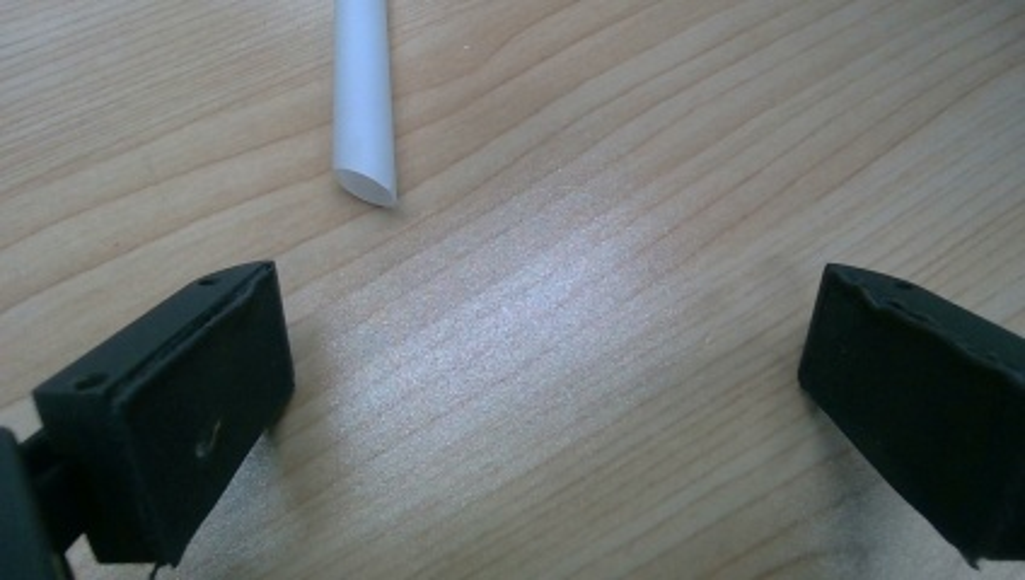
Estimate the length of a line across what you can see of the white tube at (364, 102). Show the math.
True size ≈ 1.1 cm
Endpoints: (334, 102), (390, 102)
Size in pixels = 390 - 334 = 56 px
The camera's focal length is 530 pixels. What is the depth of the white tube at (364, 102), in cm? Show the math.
Depth = focal length * true size / size in pixels = 530 * 1.1 / 56 = 10.4 cm
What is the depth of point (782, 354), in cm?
9.9
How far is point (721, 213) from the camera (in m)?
0.110
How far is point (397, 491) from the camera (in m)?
0.089
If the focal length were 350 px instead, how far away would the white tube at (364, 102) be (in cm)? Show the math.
Depth = focal length * true size / size in pixels = 350 * 1.1 / 56 = 6.9 cm
